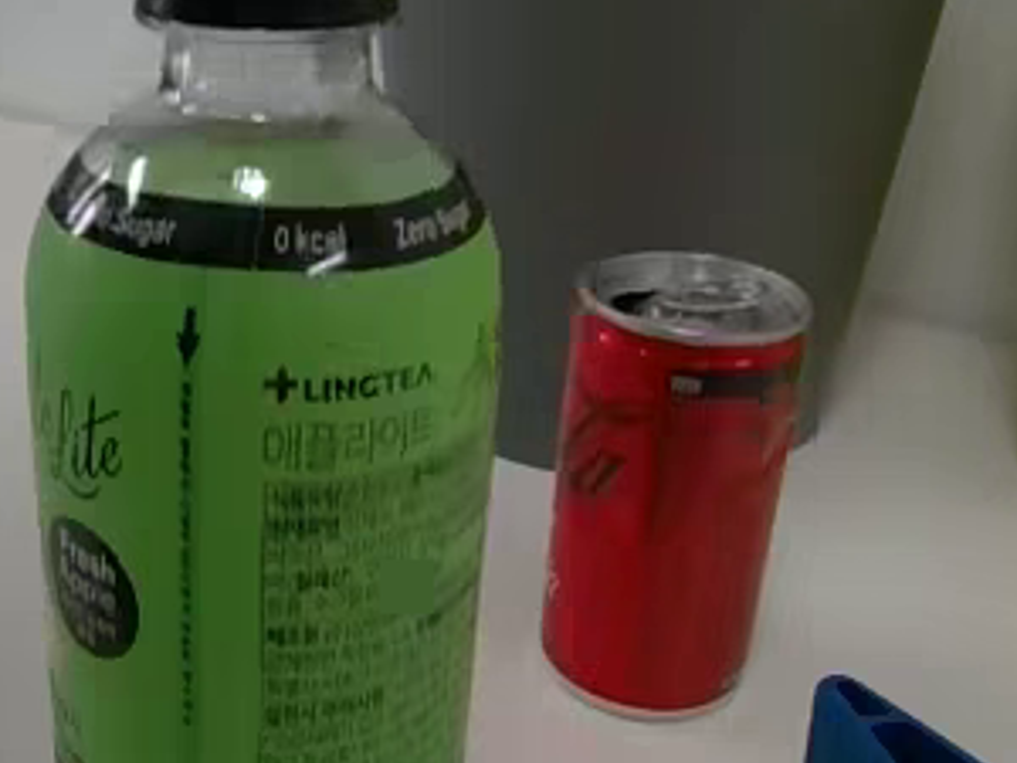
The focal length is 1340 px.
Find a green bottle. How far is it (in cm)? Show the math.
Position in the image: (269, 615)
Edges: (38, 517), (486, 517)
Apparent span = 486 - 38 = 448 px
Actual span ≈ 5.9 cm
Distance = focal length * actual span / apparent span = 1340 * 5.9 / 448 = 17.6 cm
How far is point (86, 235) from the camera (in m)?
0.155
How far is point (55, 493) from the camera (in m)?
0.170
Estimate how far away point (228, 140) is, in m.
0.154
